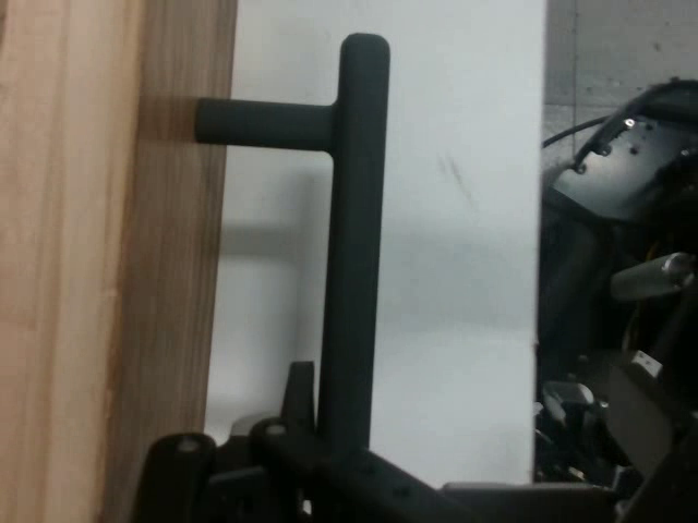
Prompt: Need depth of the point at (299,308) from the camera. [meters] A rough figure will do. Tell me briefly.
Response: 0.27 m from the camera.

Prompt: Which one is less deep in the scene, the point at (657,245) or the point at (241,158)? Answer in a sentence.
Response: Pretty sure it's the point at (241,158).

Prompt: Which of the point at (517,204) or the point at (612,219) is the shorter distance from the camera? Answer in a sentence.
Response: The point at (517,204) sits closer.

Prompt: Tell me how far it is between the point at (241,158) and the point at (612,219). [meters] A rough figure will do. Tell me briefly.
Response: 0.88 m

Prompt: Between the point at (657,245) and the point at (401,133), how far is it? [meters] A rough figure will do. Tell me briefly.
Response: Around 0.86 m, point to point.

